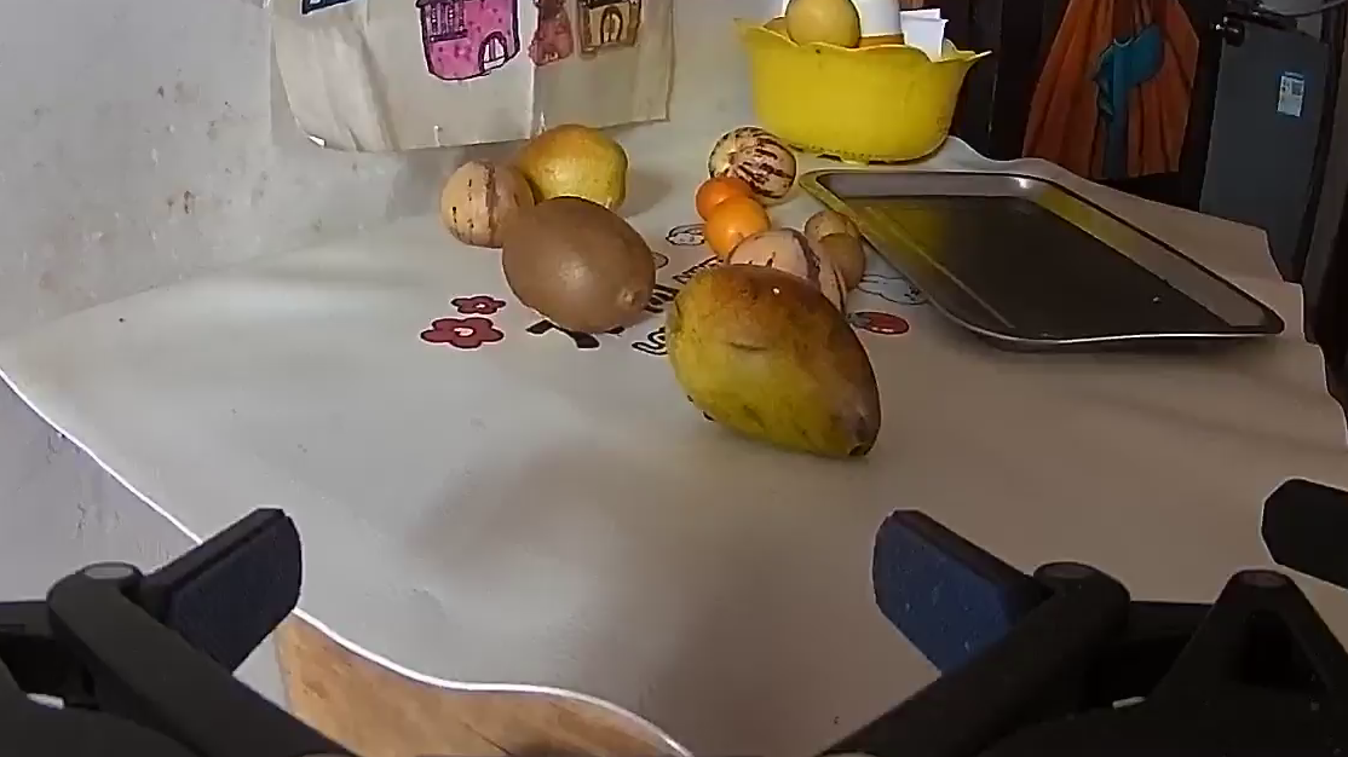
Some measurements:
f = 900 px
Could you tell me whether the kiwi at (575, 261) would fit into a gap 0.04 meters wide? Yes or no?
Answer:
no
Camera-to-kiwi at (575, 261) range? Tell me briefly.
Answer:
0.344 meters, roughly.
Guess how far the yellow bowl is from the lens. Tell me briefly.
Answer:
Looks like 0.644 meters.
